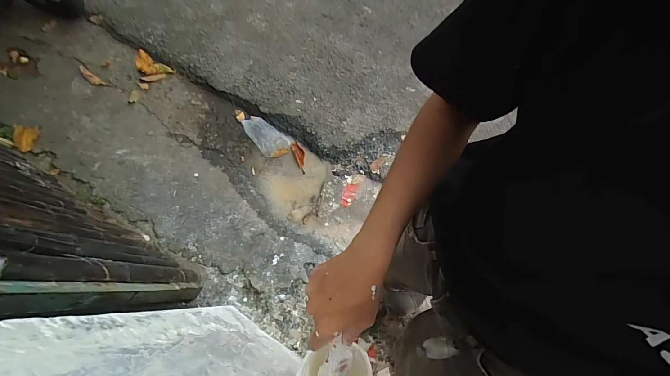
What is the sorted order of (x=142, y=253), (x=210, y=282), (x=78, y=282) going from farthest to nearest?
(x=210, y=282) > (x=142, y=253) > (x=78, y=282)

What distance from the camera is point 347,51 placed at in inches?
63.04

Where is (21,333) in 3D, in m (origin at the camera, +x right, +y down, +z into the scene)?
(-0.333, 0.155, 0.340)

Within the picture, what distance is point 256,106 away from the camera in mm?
1522

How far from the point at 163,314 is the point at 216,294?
546mm

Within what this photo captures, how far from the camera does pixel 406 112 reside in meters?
1.498

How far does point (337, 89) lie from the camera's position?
1525mm

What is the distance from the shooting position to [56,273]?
56.8 cm

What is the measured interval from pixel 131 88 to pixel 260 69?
0.624m

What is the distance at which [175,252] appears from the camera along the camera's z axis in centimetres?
124.4

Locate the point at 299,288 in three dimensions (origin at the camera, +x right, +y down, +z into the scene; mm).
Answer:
(-137, 390, 1215)

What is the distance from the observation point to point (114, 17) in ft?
5.321

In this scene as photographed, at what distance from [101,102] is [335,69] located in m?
1.119

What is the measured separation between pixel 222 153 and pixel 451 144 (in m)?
1.300

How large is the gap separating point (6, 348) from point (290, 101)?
1336 millimetres

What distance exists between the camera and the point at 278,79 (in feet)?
5.089

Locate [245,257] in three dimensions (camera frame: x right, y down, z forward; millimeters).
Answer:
(-358, 280, 1264)

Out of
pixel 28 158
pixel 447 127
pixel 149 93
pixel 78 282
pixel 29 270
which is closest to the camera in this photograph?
pixel 447 127

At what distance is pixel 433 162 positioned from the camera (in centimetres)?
33.1

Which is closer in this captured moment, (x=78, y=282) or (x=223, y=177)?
(x=78, y=282)

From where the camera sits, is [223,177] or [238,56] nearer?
[223,177]

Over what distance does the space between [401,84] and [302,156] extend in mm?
603

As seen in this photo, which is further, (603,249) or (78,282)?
(78,282)
